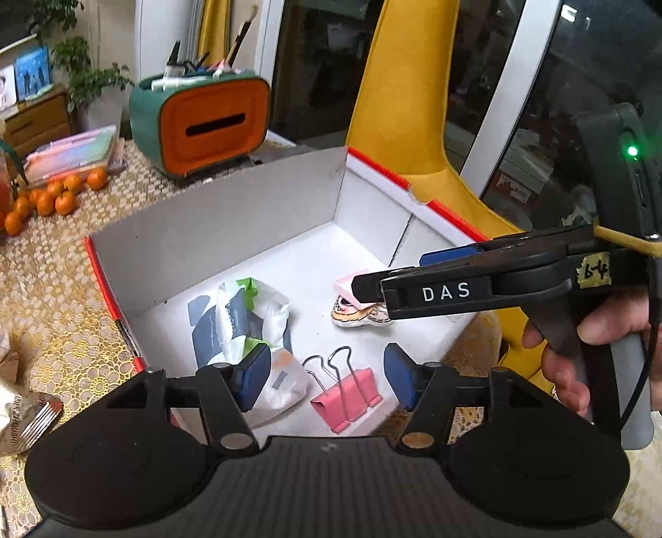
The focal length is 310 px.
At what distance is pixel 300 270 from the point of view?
33.8 centimetres

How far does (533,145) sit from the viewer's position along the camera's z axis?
97.2 centimetres

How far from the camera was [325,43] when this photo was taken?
1.470 metres

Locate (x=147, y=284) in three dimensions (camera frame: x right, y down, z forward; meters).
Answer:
(-0.163, 0.007, 0.246)

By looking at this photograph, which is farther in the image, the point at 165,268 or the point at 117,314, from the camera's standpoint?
the point at 165,268

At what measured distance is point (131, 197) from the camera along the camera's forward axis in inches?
14.90

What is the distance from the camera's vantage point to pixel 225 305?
227mm

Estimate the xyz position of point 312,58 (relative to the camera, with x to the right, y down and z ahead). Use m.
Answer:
(-0.093, -1.265, 1.484)

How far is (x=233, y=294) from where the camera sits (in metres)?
0.232

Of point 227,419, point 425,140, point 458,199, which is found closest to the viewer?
point 227,419

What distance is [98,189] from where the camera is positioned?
0.379 m

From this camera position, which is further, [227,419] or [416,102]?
[416,102]

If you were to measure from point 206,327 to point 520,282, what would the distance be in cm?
20.9

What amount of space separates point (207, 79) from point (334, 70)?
1.732 m

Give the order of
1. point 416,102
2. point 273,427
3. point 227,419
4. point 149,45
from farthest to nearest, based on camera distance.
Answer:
point 149,45 > point 416,102 > point 273,427 > point 227,419

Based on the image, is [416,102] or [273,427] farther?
[416,102]

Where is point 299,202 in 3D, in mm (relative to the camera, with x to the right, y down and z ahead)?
(-31, -81, 334)

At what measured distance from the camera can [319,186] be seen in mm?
339

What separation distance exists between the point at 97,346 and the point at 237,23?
1572 millimetres

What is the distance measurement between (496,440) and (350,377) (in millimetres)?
201

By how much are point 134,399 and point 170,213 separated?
0.187 metres

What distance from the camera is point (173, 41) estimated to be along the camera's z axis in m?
1.017

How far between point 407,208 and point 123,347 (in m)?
0.308
